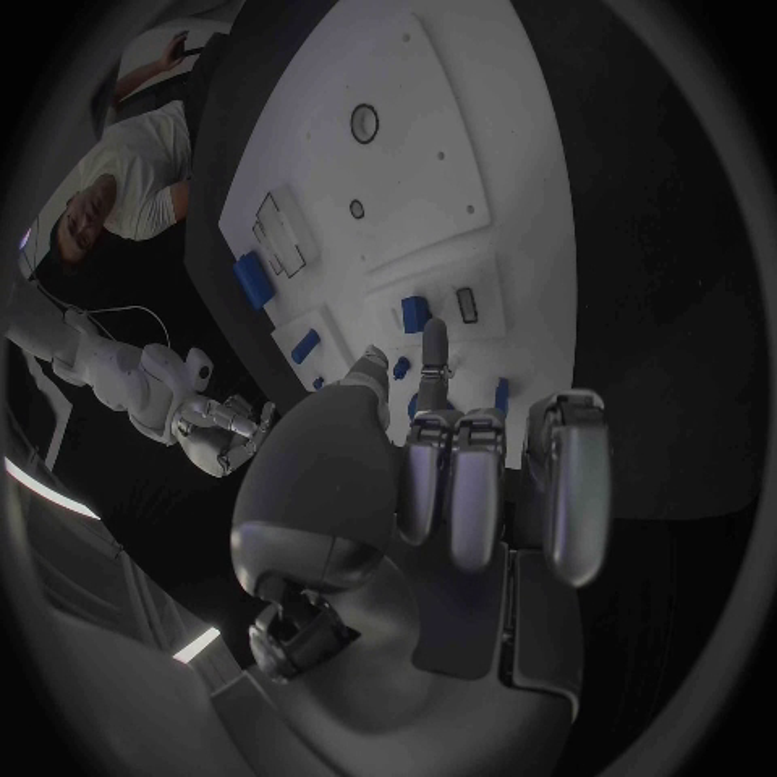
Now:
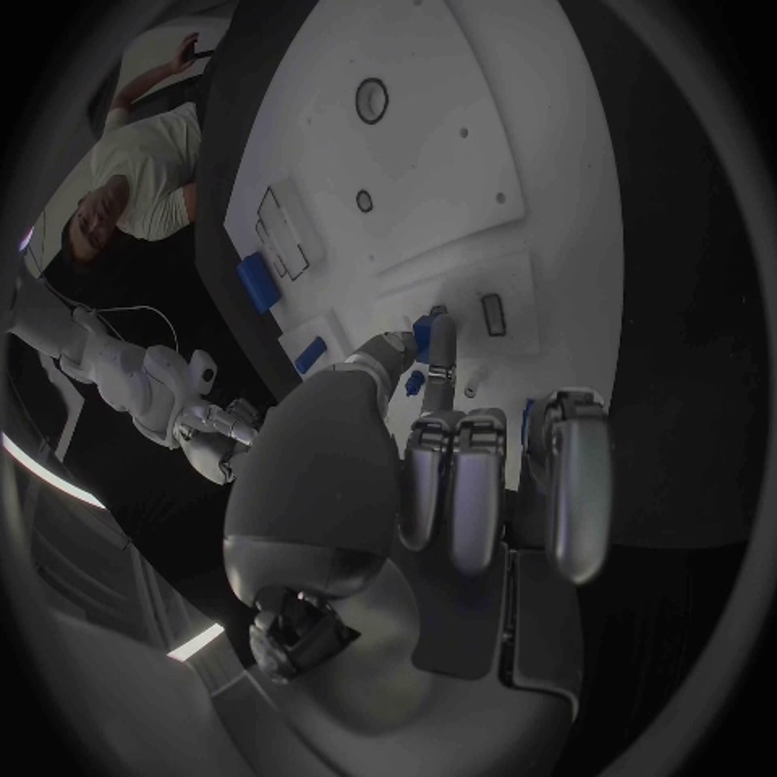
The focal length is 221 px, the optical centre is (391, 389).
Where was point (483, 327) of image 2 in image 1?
[458, 316]
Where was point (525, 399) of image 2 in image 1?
[497, 377]
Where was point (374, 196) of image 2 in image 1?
[366, 205]
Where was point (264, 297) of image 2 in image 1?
[259, 293]
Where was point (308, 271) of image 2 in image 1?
[304, 269]
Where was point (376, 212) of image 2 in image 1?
[367, 219]
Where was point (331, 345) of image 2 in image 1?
[324, 337]
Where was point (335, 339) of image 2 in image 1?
[328, 331]
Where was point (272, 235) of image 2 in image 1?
[270, 236]
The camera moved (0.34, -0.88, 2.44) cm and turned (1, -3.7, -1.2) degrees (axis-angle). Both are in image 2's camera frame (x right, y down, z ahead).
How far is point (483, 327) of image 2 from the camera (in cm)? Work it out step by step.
Match in image 1: (458, 316)
Lens distortion: too large to triangulate
Estimated depth ≈ 13.0 cm
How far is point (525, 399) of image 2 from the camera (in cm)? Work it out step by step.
Match in image 1: (497, 377)
Lens distortion: too large to triangulate
Estimated depth ≈ 14.8 cm
